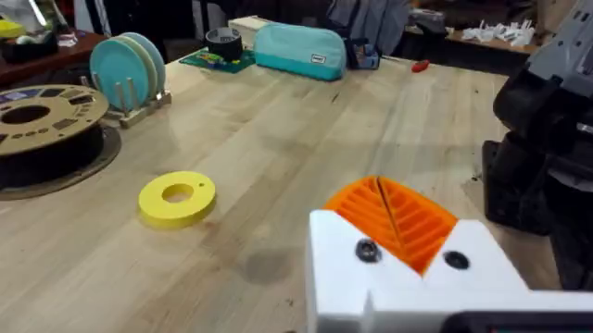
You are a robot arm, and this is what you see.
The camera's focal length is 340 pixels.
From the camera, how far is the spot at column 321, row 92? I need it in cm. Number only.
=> 70.7
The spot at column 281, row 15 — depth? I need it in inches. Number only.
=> 71.4
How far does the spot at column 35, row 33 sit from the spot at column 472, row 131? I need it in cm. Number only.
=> 133.7
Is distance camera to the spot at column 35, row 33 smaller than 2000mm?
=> Yep.
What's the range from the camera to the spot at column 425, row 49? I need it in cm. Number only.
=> 180.6
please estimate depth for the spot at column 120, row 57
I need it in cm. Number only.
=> 55.2
